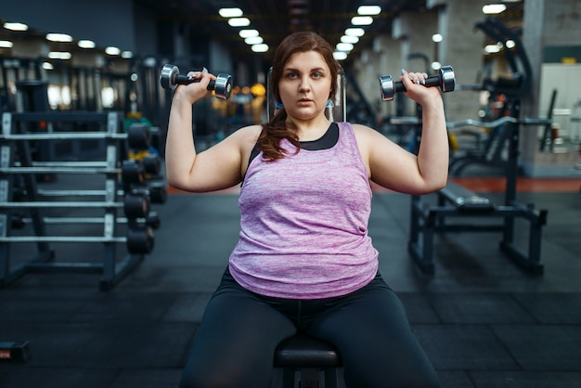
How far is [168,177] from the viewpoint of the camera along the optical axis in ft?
4.28

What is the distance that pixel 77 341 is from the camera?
2031 mm

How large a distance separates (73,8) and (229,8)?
426cm

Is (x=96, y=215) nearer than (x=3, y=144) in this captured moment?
No

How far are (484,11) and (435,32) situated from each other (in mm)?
1578

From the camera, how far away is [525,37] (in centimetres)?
616

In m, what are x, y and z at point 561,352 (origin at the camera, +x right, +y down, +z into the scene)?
(1.00, 0.58, 1.90)

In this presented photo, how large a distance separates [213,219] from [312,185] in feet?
10.1

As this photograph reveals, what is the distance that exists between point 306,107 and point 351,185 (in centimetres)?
23

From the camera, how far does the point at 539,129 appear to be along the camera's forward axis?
19.3 feet

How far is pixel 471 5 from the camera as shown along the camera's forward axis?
8516 mm

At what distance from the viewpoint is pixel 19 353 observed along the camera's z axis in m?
1.80

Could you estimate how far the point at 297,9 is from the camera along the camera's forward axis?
9516 mm

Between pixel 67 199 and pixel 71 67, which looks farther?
pixel 71 67

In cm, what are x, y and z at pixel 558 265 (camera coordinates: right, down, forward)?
(151, 40, 290)

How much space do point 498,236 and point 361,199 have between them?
8.98 ft

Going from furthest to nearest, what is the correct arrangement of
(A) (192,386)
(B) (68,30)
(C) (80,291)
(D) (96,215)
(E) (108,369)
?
(B) (68,30) → (D) (96,215) → (C) (80,291) → (E) (108,369) → (A) (192,386)

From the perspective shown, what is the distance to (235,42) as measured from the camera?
1586 centimetres

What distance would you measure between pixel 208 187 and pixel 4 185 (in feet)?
6.15

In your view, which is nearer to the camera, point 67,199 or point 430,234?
point 430,234

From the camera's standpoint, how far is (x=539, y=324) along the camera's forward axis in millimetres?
2139

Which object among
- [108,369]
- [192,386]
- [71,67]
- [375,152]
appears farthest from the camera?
[71,67]

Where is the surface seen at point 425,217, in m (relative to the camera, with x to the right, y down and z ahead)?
(0.72, 0.13, 2.76)
